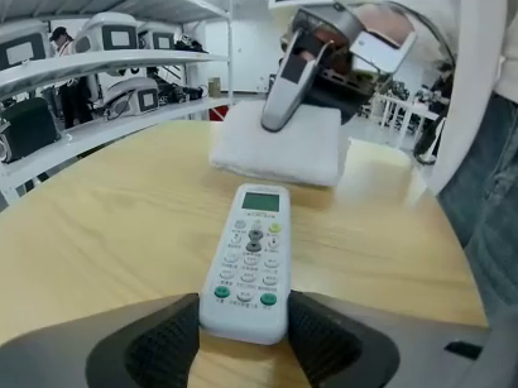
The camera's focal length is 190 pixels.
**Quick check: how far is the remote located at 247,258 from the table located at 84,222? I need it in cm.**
18.4 centimetres.

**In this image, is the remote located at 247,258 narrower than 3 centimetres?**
No.

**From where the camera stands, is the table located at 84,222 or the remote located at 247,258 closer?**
The remote.

